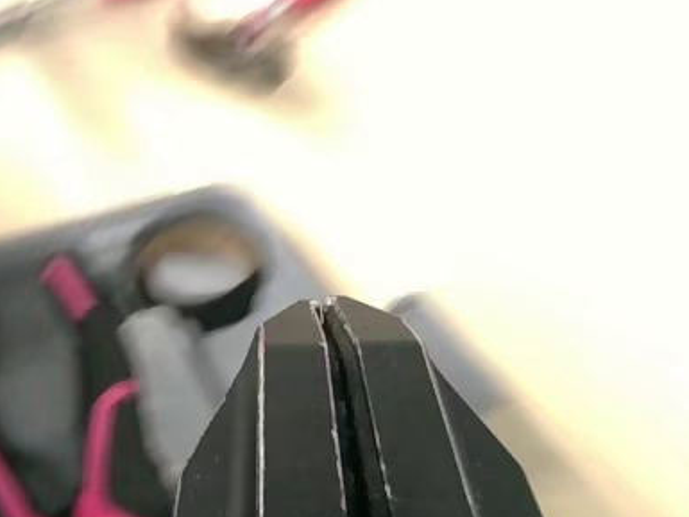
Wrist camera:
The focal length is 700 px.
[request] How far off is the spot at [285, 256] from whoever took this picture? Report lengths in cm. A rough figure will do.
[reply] About 23 centimeters.
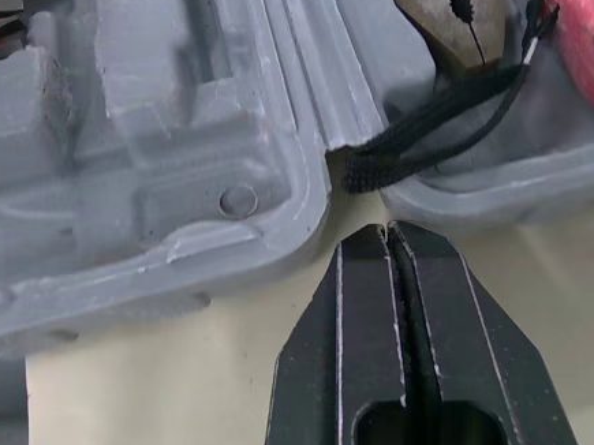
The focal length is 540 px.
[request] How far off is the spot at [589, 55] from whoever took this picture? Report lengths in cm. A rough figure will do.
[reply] About 11 centimeters.
